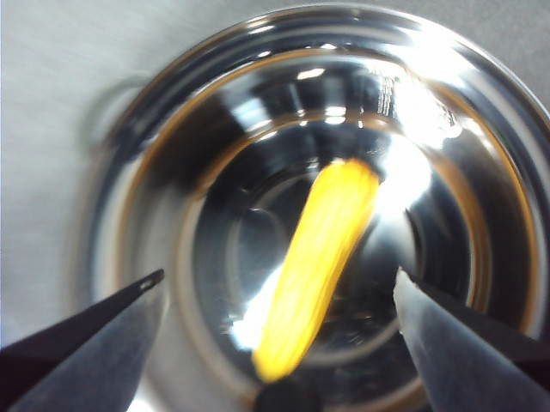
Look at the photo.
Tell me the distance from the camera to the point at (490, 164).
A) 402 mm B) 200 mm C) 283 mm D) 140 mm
B
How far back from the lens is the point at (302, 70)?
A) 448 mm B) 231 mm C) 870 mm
B
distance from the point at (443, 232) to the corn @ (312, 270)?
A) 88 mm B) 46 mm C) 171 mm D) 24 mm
A
